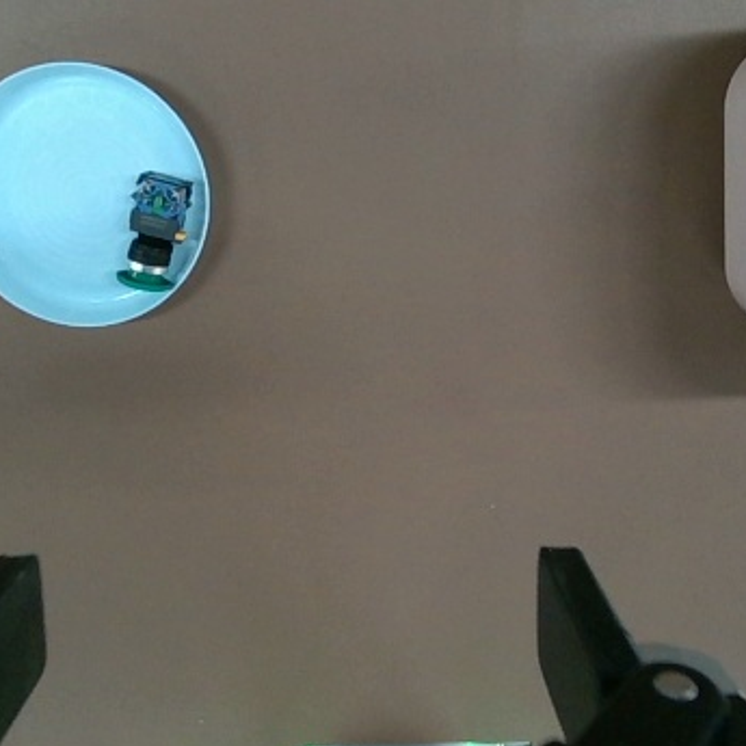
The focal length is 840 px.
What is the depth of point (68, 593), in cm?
66.0
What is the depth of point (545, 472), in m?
0.619
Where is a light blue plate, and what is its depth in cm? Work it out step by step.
Location: (55, 143)
Edges: (77, 63), (77, 325)
Size in the image = 325 - 63 = 262 px
Real size ≈ 18.3 cm
Depth = focal length * real size / size in the image = 840 * 18.3 / 262 = 58.7 cm
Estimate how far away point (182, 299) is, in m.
0.605
